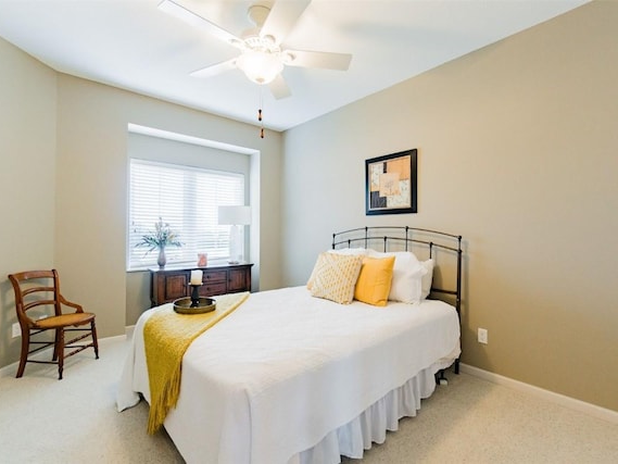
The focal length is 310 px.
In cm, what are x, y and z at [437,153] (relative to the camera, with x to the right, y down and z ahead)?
(124, -75, 293)

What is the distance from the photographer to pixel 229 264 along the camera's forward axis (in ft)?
14.6

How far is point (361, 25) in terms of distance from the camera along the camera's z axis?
2.34 metres

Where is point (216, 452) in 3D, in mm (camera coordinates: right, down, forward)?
(-376, 906, 1293)

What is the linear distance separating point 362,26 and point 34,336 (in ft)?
13.2

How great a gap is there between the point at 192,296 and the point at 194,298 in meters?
0.02

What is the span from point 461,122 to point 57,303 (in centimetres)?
412

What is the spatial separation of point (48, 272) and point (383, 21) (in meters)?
3.67

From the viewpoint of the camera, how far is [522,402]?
2.21m

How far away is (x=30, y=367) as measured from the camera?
2.89 metres

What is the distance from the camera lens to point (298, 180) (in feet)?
15.2

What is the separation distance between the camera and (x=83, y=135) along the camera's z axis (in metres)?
3.40

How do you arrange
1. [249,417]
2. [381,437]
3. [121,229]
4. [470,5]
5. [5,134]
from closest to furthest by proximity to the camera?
[249,417]
[381,437]
[470,5]
[5,134]
[121,229]

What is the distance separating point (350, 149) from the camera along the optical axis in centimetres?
379

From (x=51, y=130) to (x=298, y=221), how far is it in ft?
9.54

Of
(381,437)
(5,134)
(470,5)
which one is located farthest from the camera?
(5,134)

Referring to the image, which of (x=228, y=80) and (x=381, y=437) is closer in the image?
(x=381, y=437)

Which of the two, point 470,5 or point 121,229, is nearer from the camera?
point 470,5

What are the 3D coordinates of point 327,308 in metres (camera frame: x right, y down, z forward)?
(0.15, 0.59, 2.42)

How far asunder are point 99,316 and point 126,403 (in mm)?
1639

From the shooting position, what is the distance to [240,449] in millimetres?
1210

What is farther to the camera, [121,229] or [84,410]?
[121,229]

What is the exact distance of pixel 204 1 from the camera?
210cm
